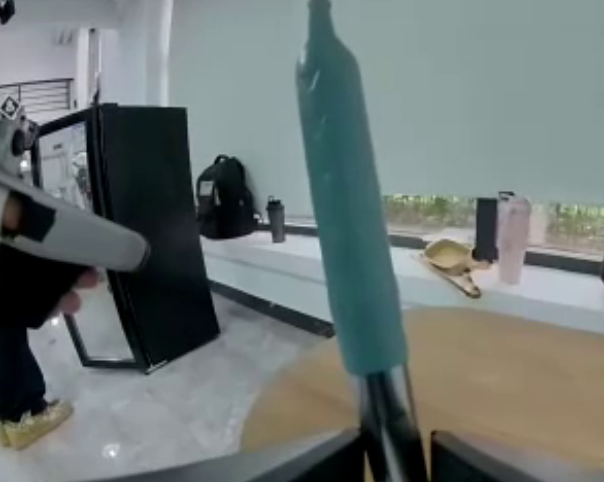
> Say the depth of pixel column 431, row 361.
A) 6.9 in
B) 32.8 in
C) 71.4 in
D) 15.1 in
D) 15.1 in
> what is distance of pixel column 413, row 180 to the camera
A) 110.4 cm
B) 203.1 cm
A) 110.4 cm
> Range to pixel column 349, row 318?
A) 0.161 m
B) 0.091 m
B) 0.091 m
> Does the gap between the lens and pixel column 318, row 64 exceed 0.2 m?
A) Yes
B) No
B) No
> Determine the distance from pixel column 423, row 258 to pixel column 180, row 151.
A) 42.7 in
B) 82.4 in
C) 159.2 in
A) 42.7 in
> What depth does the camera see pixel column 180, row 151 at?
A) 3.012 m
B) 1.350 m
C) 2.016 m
B) 1.350 m
